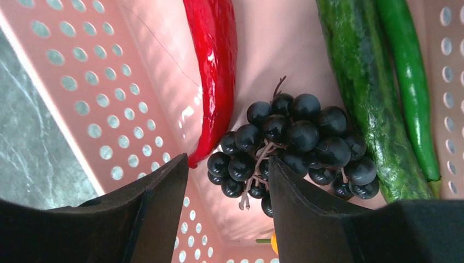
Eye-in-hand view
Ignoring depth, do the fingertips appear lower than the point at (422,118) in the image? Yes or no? yes
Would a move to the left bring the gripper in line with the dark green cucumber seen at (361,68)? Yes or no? no
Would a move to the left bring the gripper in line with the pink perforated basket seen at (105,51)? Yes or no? yes
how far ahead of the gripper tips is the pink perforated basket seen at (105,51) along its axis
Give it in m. 0.058 metres
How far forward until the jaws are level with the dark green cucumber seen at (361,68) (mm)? 31 millimetres
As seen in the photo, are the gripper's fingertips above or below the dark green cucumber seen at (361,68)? below
